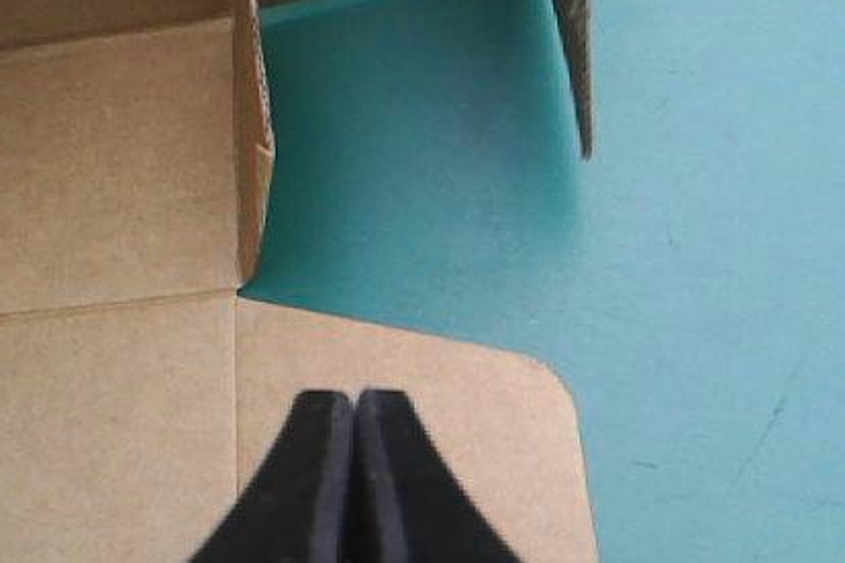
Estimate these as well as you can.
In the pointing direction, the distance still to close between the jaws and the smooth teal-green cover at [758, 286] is sixteen centimetres.
